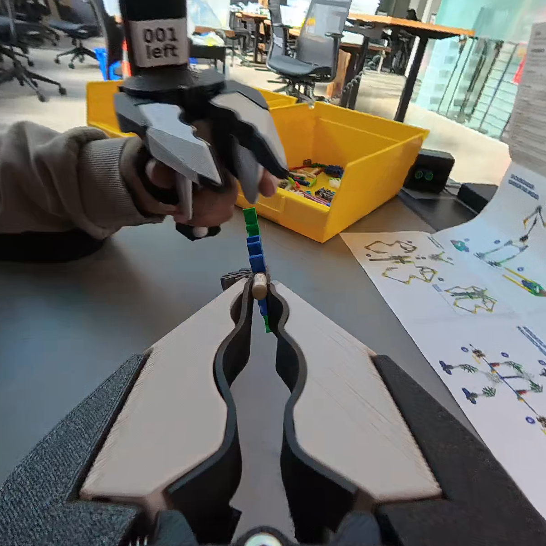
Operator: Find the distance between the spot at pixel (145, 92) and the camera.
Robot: 25.7cm
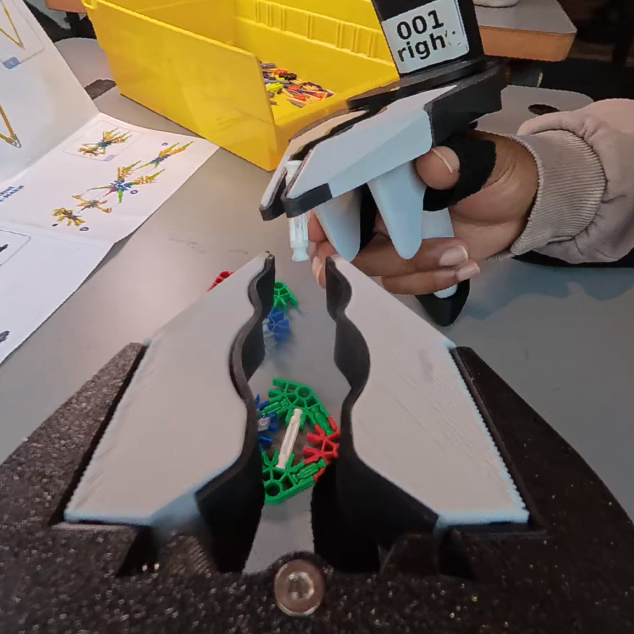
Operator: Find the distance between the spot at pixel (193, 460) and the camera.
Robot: 7.2cm
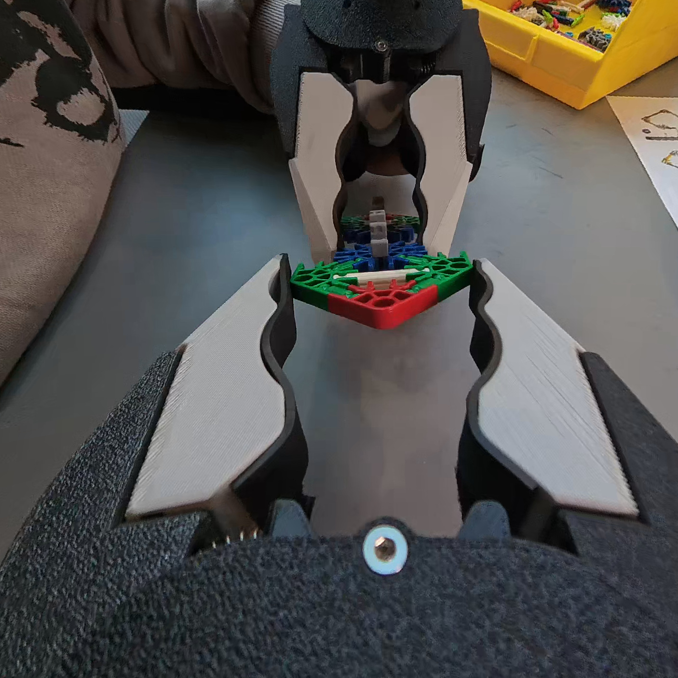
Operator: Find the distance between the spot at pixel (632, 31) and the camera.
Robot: 25.5cm
